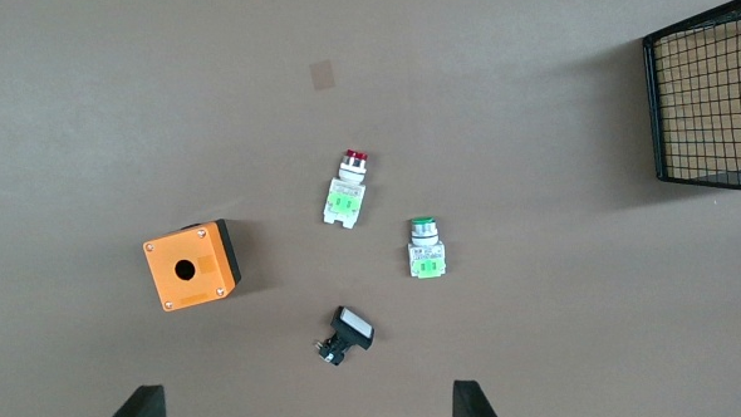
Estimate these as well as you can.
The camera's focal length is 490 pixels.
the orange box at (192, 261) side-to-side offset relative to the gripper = left 15 cm
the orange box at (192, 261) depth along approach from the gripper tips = 34 cm
